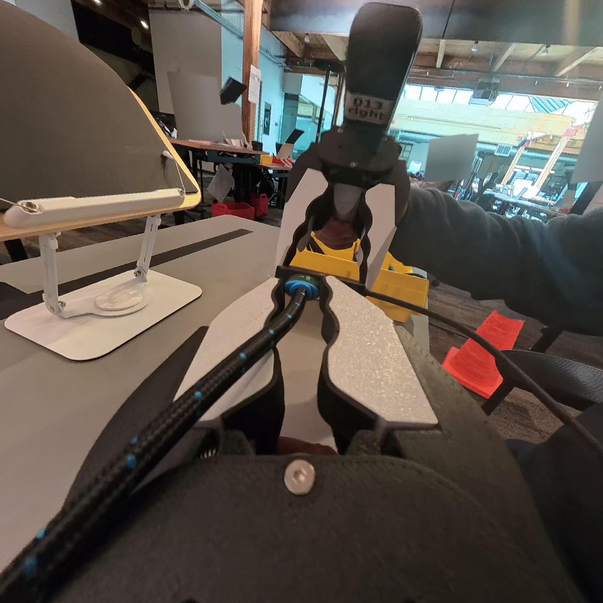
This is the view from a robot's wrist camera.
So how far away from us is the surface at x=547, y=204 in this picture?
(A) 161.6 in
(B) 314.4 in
(A) 161.6 in
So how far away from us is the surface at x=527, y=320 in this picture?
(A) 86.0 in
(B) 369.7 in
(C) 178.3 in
(A) 86.0 in
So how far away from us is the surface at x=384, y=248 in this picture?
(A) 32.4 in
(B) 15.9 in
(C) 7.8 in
(C) 7.8 in
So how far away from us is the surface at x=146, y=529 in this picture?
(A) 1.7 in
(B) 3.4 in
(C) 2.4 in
(A) 1.7 in
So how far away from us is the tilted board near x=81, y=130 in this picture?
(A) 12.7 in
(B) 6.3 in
(A) 12.7 in
